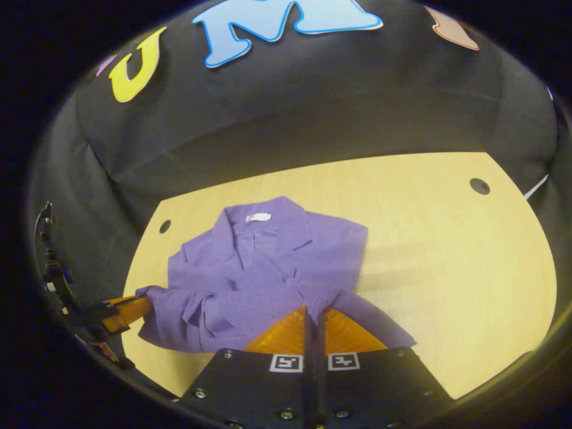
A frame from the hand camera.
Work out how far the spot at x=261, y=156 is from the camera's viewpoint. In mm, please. The spot at x=261, y=156 sits about 492mm away.
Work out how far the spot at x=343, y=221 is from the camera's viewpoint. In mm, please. The spot at x=343, y=221 sits about 309mm away.
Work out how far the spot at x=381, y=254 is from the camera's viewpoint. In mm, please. The spot at x=381, y=254 sits about 273mm away.
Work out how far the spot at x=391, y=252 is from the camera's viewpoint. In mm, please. The spot at x=391, y=252 sits about 267mm away.
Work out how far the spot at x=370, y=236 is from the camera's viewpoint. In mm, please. The spot at x=370, y=236 sits about 301mm away.
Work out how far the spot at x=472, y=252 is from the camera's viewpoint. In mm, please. The spot at x=472, y=252 sits about 200mm away.
